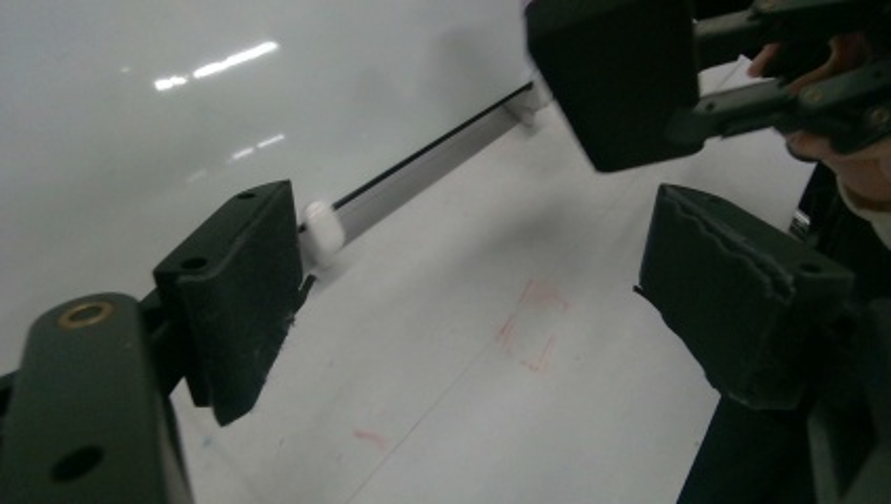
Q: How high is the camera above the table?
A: 0.188 meters
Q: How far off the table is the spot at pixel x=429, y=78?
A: 0.051 meters
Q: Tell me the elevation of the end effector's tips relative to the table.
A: 0.104 meters
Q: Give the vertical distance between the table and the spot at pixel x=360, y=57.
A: 0.065 meters
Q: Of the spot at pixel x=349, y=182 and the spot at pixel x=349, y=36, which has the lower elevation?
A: the spot at pixel x=349, y=182
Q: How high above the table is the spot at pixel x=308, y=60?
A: 0.069 meters
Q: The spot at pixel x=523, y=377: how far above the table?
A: 0.000 meters
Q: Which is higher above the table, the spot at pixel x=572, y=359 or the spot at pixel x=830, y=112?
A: the spot at pixel x=830, y=112
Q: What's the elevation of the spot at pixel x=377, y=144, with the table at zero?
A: 0.039 meters
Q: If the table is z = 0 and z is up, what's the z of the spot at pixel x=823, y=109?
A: 0.121 meters
